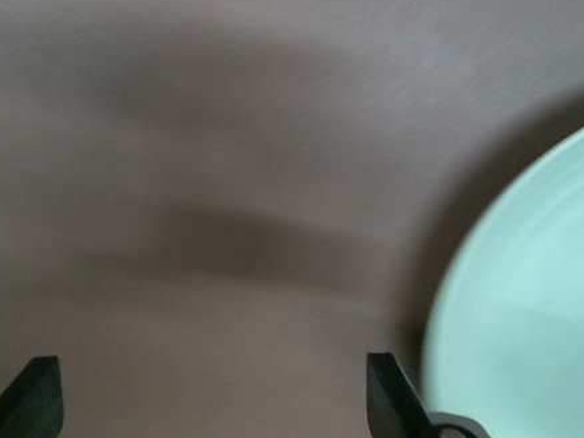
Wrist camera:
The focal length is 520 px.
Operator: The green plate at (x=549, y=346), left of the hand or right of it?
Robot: right
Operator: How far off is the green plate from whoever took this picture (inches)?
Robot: 8.6 in
